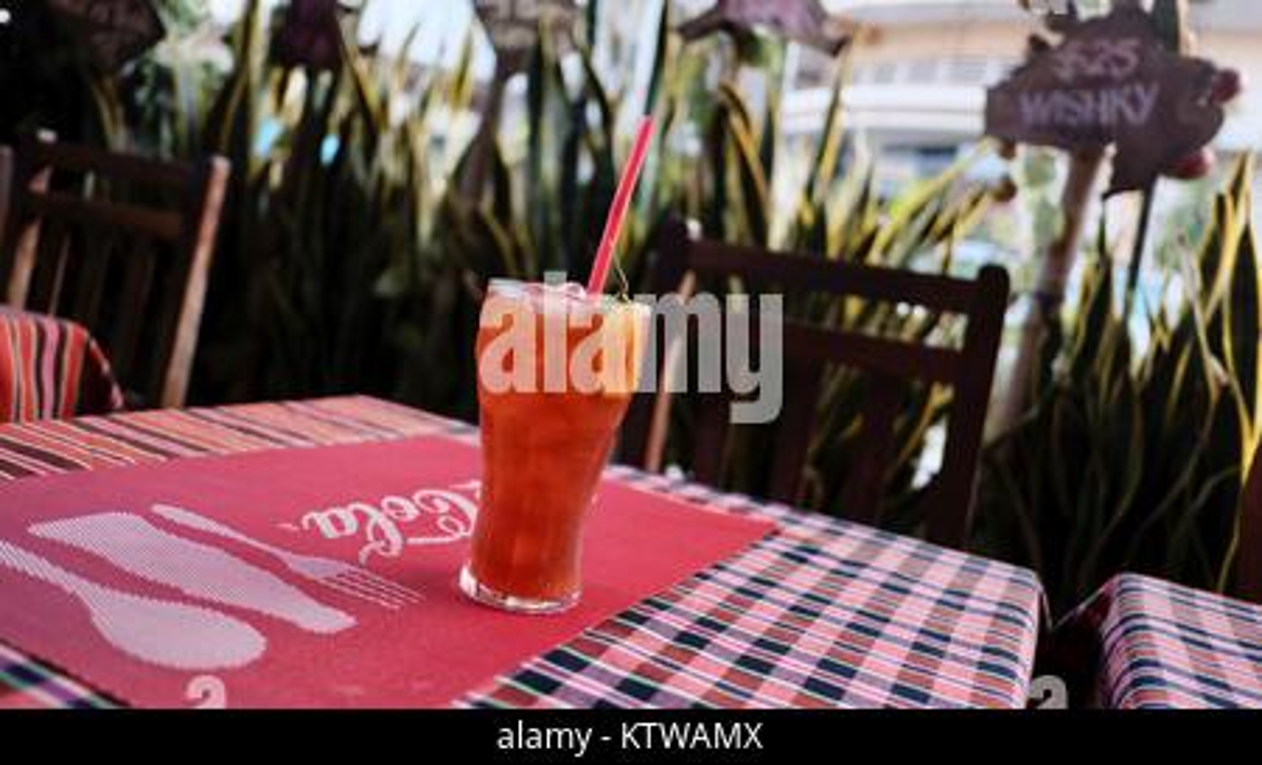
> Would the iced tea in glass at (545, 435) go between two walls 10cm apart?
yes
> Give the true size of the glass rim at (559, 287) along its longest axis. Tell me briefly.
Looks like 8cm.
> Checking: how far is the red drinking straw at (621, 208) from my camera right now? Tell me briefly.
Maybe 85cm.
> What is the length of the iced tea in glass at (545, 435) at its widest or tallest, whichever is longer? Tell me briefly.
Around 17cm, longest side.
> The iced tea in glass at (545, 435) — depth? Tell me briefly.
Depth: 86cm.
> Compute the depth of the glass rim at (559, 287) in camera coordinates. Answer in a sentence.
It's about 86cm away.
